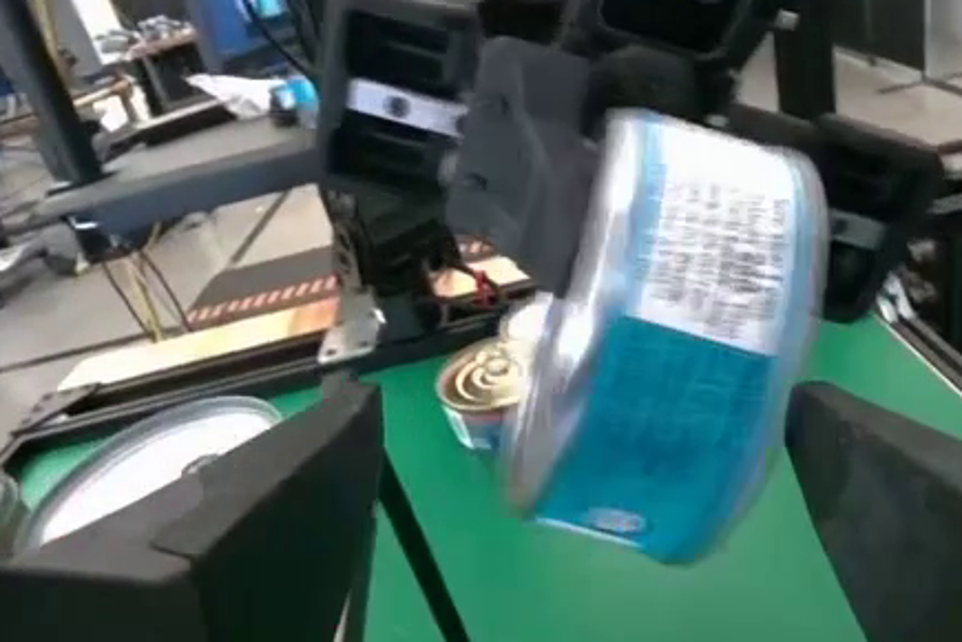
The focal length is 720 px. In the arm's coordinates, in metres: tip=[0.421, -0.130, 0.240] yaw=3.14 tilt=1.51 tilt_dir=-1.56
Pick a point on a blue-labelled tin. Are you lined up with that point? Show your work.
Blue-labelled tin: at (642, 437)
Where the gripper would land if lowered straight down: (590, 410)
Offset right in the image ≈ 0.007 m
Offset up in the image ≈ -0.004 m
Image right, in the arm's axes = (cos(yaw), sin(yaw)) = (cos(3.14), sin(3.14)) = (-1.000, 0.002)
Image up, in the arm's axes = (-sin(yaw), cos(yaw)) = (-0.002, -1.000)
Move = offset right * image right + offset up * image up = 0.007 * (-1.000, 0.002) + (-0.004) * (-0.002, -1.000) = (-0.007, 0.004) m
New position = tip + move = (0.421, -0.130) + (-0.007, 0.004) = (0.414, -0.126) m
Length of the move = sqrt((-0.007)^2 + 0.004^2) = 0.008 m
Lined up (within 0.02 m)? 0.008 < 0.02, so yes
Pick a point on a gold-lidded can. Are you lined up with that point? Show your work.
Gold-lidded can: at (485, 375)
Where the gripper would land if lowered straight down: (590, 410)
Offset right in the image ≈ -0.078 m
Offset up in the image ≈ 0.347 m
Image right, in the arm's axes = (cos(yaw), sin(yaw)) = (cos(3.14), sin(3.14)) = (-1.000, 0.002)
Image up, in the arm's axes = (-sin(yaw), cos(yaw)) = (-0.002, -1.000)
Move = offset right * image right + offset up * image up = -0.078 * (-1.000, 0.002) + 0.347 * (-0.002, -1.000) = (0.077, -0.347) m
New position = tip + move = (0.421, -0.130) + (0.077, -0.347) = (0.498, -0.477) m
Length of the move = sqrt(0.077^2 + (-0.347)^2) = 0.355 m
Lined up (within 0.02 m)? 0.355 >= 0.02, so no
